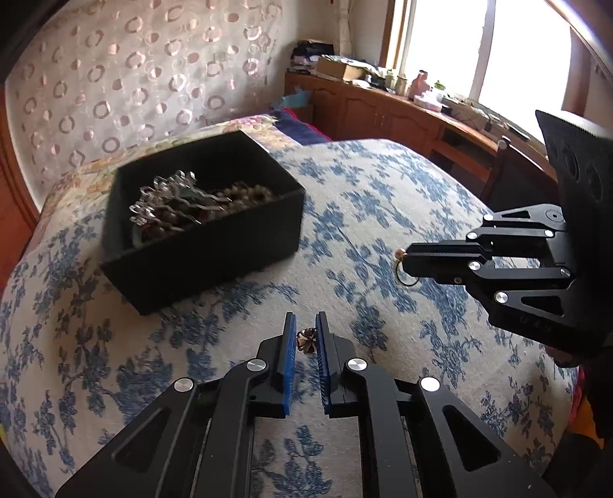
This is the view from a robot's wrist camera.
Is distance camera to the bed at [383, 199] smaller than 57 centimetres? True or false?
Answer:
true
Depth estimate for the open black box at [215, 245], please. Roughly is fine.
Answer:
13 centimetres or so.
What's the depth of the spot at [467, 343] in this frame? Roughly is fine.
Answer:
About 14 centimetres.
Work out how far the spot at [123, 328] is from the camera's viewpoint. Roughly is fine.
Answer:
Somewhere near 12 centimetres.
